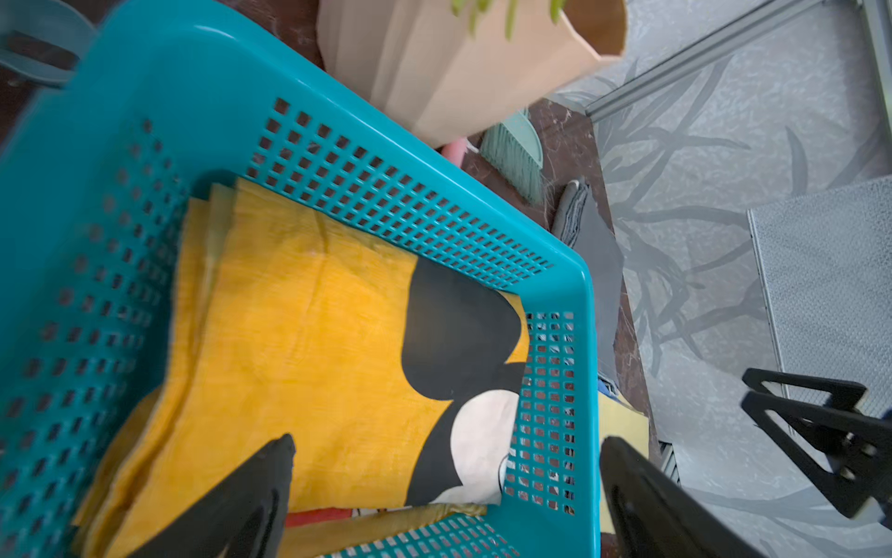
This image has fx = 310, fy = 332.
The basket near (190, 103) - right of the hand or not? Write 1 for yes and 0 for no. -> 0
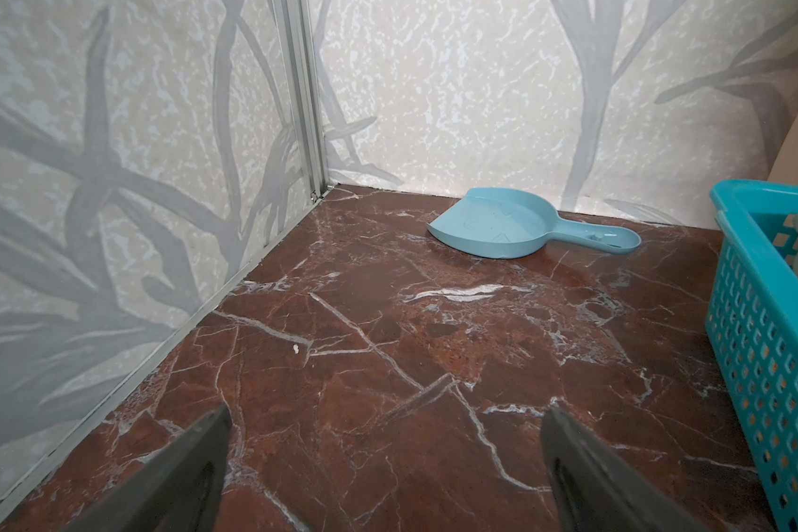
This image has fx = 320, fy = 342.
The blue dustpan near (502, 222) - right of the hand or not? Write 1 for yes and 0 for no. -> 1
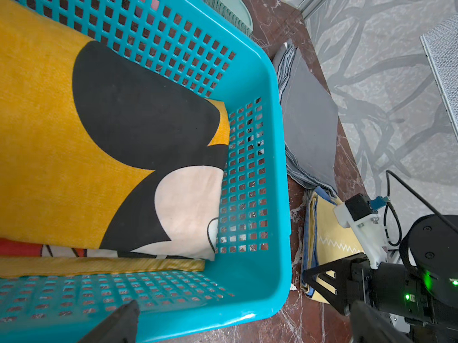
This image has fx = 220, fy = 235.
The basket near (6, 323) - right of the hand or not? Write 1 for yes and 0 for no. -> 0
